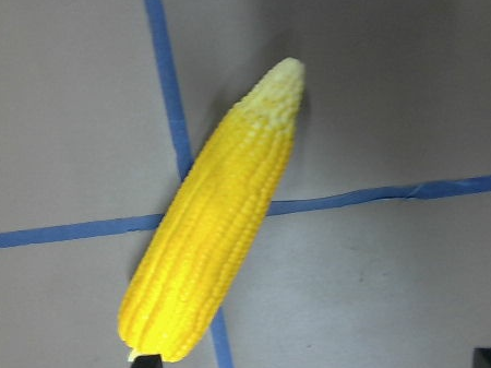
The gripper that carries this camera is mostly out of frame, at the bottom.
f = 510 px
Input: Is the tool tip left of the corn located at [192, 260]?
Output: No
